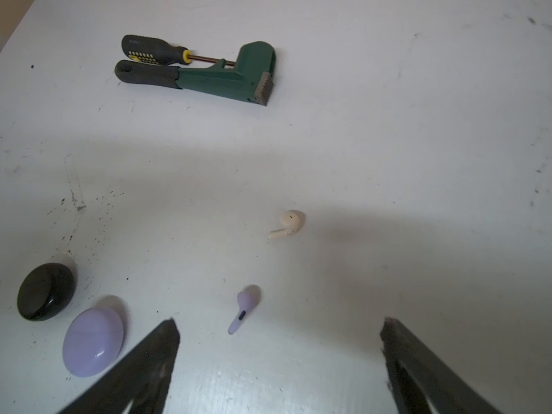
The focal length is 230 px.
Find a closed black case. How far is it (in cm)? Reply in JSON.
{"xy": [46, 291], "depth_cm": 21.4}
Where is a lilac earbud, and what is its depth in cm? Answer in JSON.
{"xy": [243, 311], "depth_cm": 18.3}
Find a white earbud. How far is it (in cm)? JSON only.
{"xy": [288, 223], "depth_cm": 20.3}
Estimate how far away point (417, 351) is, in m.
0.077
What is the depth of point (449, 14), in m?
0.241
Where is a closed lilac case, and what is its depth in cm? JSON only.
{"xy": [92, 341], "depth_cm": 18.8}
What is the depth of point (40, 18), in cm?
44.2
